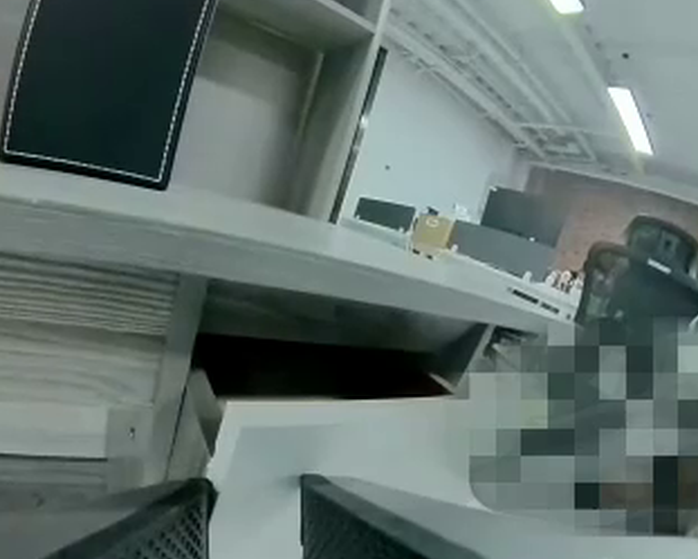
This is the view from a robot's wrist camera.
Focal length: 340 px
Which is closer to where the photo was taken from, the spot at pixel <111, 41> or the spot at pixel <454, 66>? the spot at pixel <111, 41>
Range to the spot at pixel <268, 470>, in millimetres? 100 millimeters
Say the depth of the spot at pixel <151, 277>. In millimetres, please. 101 millimeters
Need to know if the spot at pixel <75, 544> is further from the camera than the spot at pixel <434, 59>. no
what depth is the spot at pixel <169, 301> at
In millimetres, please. 108 millimeters
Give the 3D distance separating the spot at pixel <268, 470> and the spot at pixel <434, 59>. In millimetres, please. 4312 millimeters
